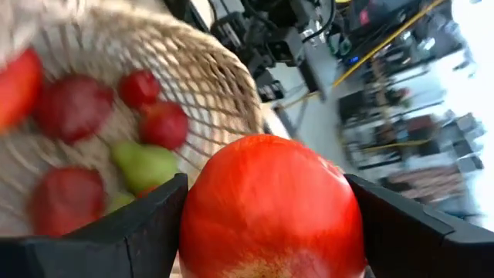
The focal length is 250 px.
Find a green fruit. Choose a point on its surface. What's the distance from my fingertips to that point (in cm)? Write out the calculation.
Where the fingertips would meet: at (269, 183), depth ≈ 10.9 cm
Green fruit: at (147, 161), depth ≈ 34.1 cm
Ahead = object depth - fingertip depth = 34.1 - 10.9 = 23.2 cm
Right of the fingertips ≈ -14.5 cm
Down from the fingertips ≈ 1.0 cm
Total distance = √(ahead² + right² + down²) = √(23.2² + (-14.5)² + 1.0²) = 27.4 cm
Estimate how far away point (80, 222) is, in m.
0.257
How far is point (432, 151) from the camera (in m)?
4.042
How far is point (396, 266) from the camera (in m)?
0.074
